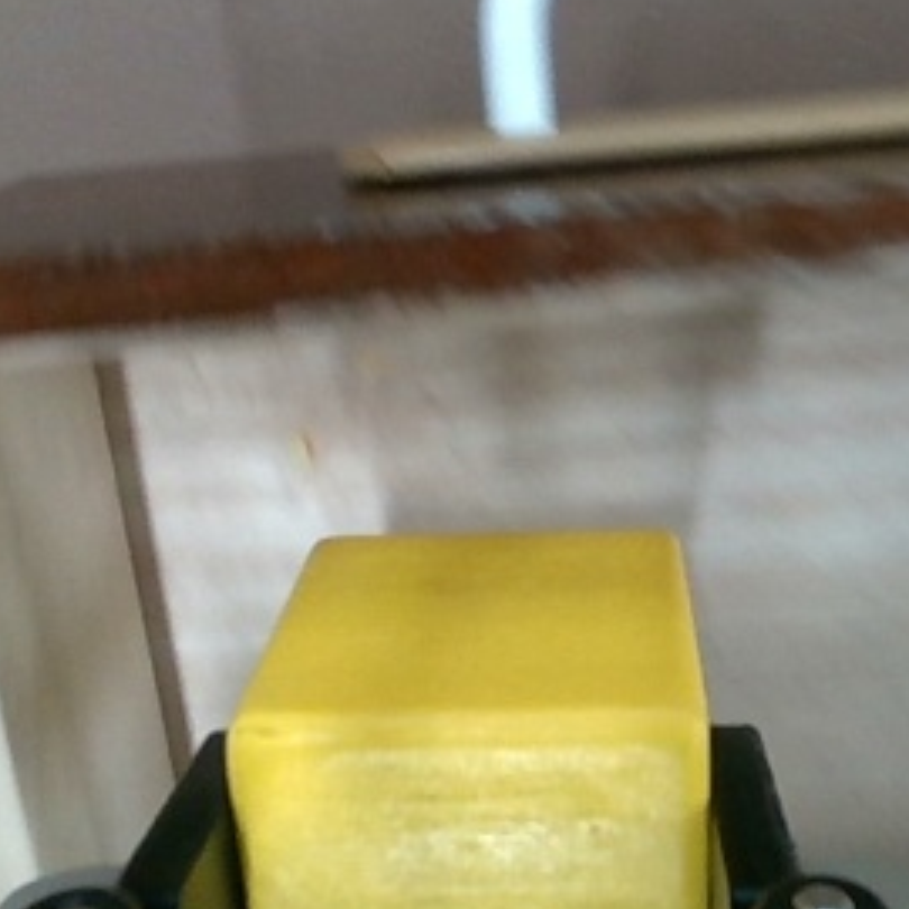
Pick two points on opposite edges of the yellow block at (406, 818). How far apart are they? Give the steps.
Physical size ~ 4.6 cm
Edges: (237, 818), (705, 818)
Apparent size = 705 - 237 = 468 px
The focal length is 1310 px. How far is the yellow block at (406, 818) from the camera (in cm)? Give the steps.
Depth = focal length * physical size / apparent size = 1310 * 4.6 / 468 = 12.9 cm
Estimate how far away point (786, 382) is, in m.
0.199
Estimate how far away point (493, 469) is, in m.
0.203
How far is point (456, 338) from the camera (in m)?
0.196
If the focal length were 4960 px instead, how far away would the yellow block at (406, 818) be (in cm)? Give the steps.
Depth = focal length * physical size / apparent size = 4960 * 4.6 / 468 = 48.8 cm
